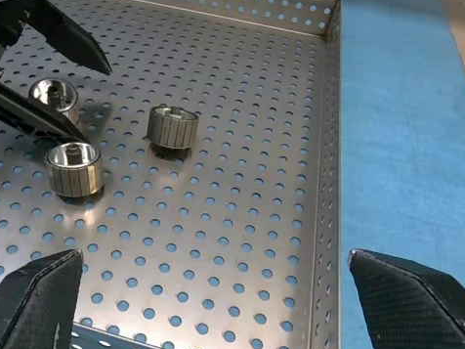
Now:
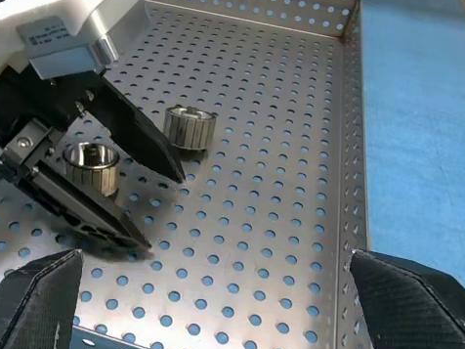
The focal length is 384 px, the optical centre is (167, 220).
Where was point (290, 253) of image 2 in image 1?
[269, 247]
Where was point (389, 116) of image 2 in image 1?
[368, 113]
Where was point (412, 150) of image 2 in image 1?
[389, 146]
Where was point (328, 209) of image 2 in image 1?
[306, 204]
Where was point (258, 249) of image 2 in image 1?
[238, 244]
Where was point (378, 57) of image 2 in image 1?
[359, 54]
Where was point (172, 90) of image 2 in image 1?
[157, 89]
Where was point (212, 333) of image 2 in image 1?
[193, 325]
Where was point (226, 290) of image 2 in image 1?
[206, 284]
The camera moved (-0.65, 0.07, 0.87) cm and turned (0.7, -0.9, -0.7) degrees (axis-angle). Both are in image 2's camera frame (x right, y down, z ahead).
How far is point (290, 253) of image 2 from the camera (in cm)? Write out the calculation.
Match in image 1: (269, 247)
Lens distortion: small
With the camera's turn undone = (269, 247) rotated by (-0.7, 0.9, 0.7) degrees = (275, 253)
Disparity in x = 275 − 290 = -15 px
Pixels from centre = 275 − 167 = 108 px
Depth = (focal length × move right − pixels from centre × move ahead) ÷ disparity = (384 × (-0.65) − 108 × 0.87) ÷ (-15) = (-249.6 − 93.96) ÷ (-15) = -343.56 ÷ (-15) = 22.9 cm
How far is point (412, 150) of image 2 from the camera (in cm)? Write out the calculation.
Match in image 1: (389, 146)
Lens distortion: too large to triangulate
Depth by eye ≈ 29.2 cm
